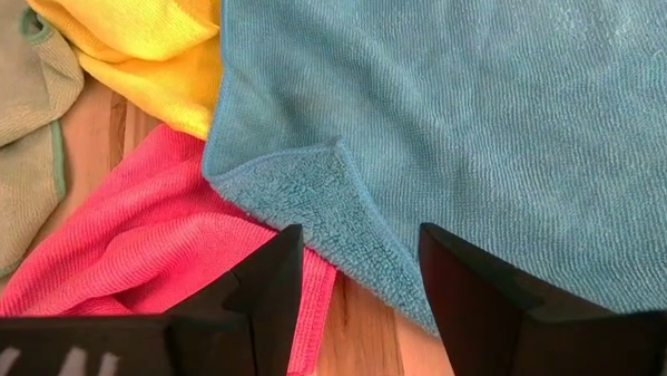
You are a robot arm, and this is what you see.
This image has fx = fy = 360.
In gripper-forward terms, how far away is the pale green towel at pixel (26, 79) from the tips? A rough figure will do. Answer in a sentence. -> That'd be 0.18 meters.
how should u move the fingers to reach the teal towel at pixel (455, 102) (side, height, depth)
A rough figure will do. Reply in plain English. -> Approximately 0.06 meters to the right, 0.03 meters up and 0.11 meters forward.
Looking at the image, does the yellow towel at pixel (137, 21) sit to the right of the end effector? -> No
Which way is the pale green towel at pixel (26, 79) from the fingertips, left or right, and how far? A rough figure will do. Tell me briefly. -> Around 0.24 meters to the left.
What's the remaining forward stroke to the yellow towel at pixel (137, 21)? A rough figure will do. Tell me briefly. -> Roughly 0.15 meters ahead of the tips.
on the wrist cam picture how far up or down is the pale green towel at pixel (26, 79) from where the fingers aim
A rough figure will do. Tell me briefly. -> Roughly 0.03 meters up.
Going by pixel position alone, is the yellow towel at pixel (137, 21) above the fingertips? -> Yes.
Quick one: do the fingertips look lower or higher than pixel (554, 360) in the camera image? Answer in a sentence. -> In the camera image, the fingertips appear higher than pixel (554, 360).
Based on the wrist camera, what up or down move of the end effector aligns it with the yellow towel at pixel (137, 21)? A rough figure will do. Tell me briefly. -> Approximately 0.07 meters up.
